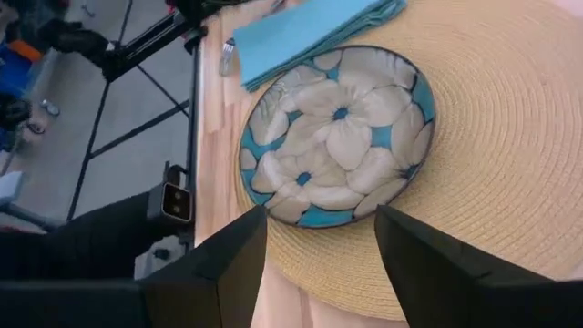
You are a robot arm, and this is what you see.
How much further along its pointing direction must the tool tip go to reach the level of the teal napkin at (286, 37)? ~36.1 centimetres
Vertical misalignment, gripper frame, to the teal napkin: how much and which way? 7.9 centimetres up
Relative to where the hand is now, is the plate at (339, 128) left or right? right
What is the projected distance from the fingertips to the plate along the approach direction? ~21.6 centimetres
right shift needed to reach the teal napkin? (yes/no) no
